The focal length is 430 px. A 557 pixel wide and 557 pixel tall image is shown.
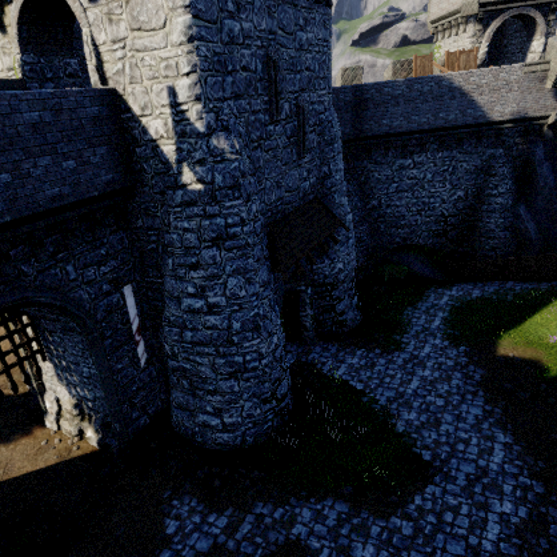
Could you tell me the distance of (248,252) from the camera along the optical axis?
12501mm

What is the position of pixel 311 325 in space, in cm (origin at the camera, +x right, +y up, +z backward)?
(136, -223, -1963)

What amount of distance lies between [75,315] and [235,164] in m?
6.07

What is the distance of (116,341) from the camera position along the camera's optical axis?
43.1 ft

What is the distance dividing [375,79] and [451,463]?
85198 millimetres

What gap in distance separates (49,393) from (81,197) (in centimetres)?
828

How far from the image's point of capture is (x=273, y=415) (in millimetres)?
14087

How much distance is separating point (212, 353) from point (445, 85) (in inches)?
789

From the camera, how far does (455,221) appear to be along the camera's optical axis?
2800cm

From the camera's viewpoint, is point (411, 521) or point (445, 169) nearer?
point (411, 521)

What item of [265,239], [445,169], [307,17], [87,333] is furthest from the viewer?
[445,169]

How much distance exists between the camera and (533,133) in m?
26.6

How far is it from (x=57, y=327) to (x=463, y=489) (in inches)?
508

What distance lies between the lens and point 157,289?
13.9m

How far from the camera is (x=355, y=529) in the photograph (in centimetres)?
1087

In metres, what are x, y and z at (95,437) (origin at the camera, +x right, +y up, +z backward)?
(-6.69, -5.82, -14.28)

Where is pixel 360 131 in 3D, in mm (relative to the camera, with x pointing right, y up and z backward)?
(4232, 7868, -25061)

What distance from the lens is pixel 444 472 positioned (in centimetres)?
1260

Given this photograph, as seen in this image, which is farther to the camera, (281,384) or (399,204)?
(399,204)

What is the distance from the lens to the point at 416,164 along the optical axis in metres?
26.5

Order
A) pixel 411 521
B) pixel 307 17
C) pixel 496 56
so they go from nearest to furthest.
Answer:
pixel 411 521
pixel 307 17
pixel 496 56

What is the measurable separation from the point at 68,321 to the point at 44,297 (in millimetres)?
2138

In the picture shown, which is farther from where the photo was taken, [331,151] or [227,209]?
[331,151]
